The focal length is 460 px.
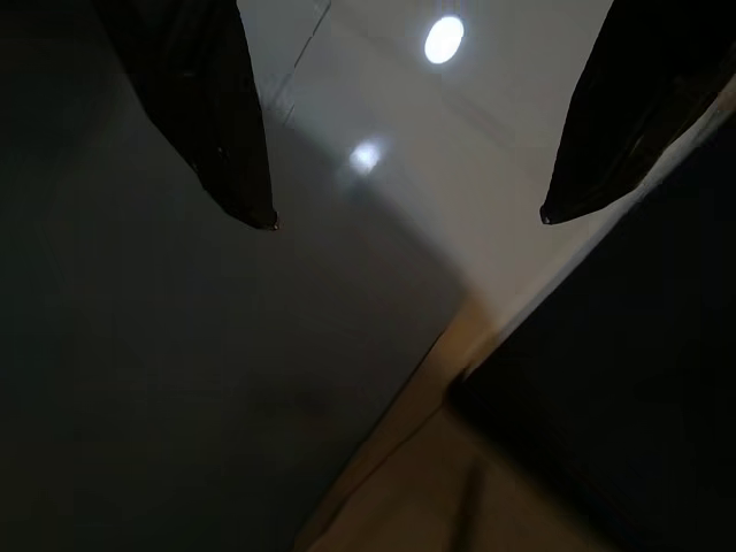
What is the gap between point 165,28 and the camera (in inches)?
2.50

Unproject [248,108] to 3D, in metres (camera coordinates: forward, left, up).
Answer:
(0.083, 0.022, 0.032)

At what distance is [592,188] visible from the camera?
0.285ft

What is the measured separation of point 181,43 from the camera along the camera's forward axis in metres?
0.065

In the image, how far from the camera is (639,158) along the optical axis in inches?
3.02

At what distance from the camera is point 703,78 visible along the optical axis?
2.53 inches

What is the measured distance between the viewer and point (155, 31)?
63 millimetres

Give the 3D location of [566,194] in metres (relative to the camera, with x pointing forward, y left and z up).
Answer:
(0.097, -0.042, 0.019)

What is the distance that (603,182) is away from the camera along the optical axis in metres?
0.084

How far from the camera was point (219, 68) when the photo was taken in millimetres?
70

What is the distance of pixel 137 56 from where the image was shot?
0.213ft
